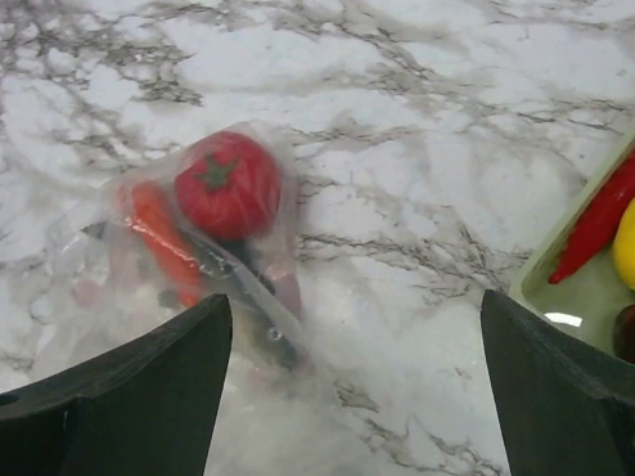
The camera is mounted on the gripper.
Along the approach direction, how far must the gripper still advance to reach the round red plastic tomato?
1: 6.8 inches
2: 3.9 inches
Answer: 1
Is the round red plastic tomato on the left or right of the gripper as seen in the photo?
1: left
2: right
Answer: 1
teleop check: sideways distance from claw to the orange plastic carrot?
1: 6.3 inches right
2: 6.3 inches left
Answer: 2
